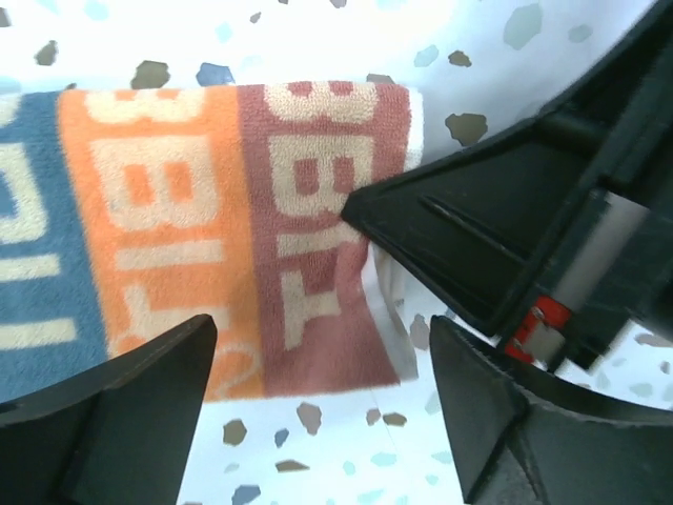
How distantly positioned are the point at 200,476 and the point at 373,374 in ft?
0.38

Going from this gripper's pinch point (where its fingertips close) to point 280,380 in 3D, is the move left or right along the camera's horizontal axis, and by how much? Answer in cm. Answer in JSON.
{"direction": "left", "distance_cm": 2.0}

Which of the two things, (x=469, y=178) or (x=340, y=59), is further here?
(x=340, y=59)

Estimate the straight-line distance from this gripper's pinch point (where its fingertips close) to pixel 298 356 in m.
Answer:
0.04

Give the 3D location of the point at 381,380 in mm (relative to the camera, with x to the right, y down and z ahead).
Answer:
(17, 56, 183)

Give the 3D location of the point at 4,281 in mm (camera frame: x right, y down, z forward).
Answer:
(-132, 10, 158)

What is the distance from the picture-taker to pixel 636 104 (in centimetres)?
9.5

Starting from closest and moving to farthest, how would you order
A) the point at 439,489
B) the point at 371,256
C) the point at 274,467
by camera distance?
the point at 371,256 → the point at 274,467 → the point at 439,489

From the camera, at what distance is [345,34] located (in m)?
0.16

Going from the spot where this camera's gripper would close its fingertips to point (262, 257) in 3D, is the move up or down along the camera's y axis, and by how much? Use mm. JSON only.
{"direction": "up", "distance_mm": 24}

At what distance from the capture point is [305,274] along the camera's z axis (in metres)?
0.17

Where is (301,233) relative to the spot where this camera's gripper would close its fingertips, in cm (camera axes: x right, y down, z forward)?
(-0.9, -3.4, 1.6)

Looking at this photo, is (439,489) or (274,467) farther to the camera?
(439,489)

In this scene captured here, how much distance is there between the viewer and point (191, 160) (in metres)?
0.15

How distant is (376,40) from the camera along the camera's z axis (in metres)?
0.17

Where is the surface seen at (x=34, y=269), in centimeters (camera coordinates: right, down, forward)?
(-12.0, 0.5, 15.8)

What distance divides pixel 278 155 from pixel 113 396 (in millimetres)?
98

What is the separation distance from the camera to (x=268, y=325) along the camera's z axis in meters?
0.17

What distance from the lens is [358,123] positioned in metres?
0.15

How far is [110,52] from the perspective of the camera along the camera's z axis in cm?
15.3

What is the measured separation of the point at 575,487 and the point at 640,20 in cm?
10.5

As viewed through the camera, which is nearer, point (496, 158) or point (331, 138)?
point (496, 158)

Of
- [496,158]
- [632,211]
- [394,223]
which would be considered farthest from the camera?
[394,223]

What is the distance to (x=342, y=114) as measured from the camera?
15.1 centimetres

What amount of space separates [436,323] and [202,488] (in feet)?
0.55

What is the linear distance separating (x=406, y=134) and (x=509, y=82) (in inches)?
2.40
